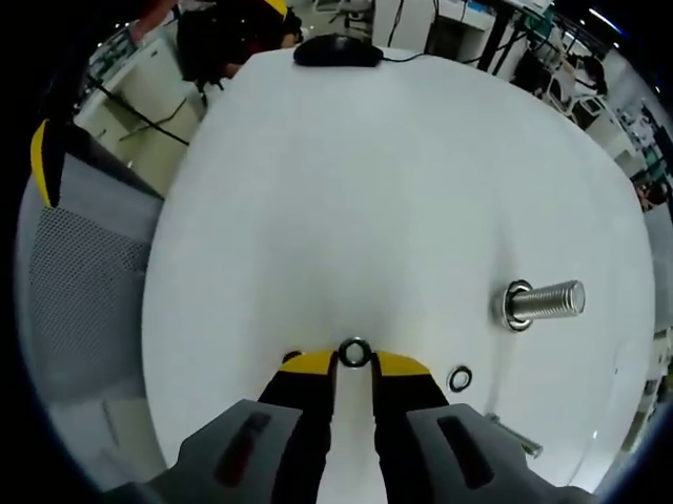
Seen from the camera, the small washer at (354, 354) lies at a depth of 119 mm.
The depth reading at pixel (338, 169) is 150 mm.
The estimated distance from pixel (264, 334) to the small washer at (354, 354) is 54 mm.
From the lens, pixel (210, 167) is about 154 mm away.
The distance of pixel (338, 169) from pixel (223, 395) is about 175 mm.
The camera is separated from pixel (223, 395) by 111 mm.
